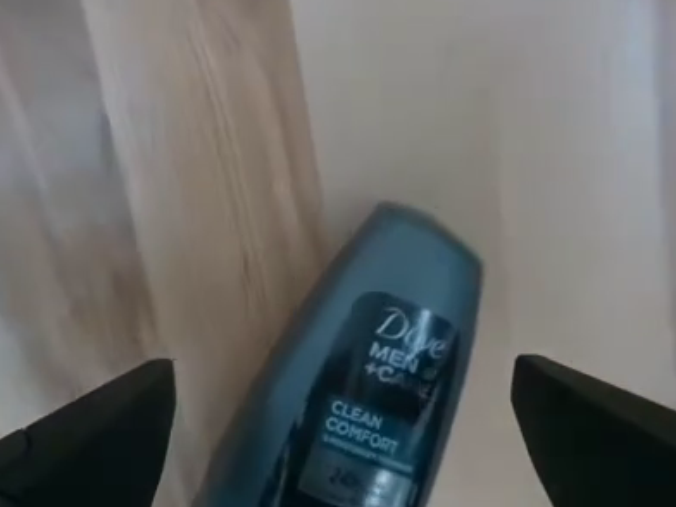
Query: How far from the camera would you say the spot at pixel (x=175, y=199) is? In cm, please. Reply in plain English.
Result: The z-distance from the camera to the spot at pixel (x=175, y=199) is 13.2cm.
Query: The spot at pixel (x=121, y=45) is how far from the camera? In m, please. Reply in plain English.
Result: The spot at pixel (x=121, y=45) is at a depth of 0.125m.
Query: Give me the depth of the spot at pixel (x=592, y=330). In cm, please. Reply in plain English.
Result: In camera coordinates, the spot at pixel (x=592, y=330) has a depth of 16.4cm.
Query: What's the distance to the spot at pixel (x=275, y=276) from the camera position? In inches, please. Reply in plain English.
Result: From the lens, the spot at pixel (x=275, y=276) is about 5.5in away.
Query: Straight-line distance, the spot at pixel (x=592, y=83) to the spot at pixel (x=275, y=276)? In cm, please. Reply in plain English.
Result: From the spot at pixel (x=592, y=83) to the spot at pixel (x=275, y=276) it is 9.8cm.
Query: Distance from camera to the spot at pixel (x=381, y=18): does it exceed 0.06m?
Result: yes
